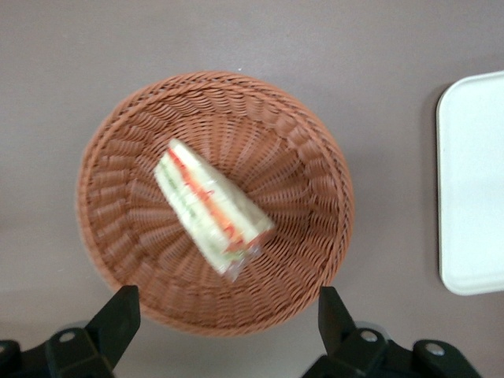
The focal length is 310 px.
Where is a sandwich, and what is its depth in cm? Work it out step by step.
Location: (210, 209)
Edges: (185, 228), (231, 181)
Size in the image = √((231 - 185)² + (228 - 181)²) = 66 px
Real size ≈ 6.1 cm
Distance from the camera = focal length × real size / size in the image = 310 × 6.1 / 66 = 28.7 cm
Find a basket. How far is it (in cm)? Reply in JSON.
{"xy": [315, 180], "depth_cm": 34.0}
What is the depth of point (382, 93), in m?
0.341
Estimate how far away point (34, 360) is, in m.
0.100
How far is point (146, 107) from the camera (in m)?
0.298
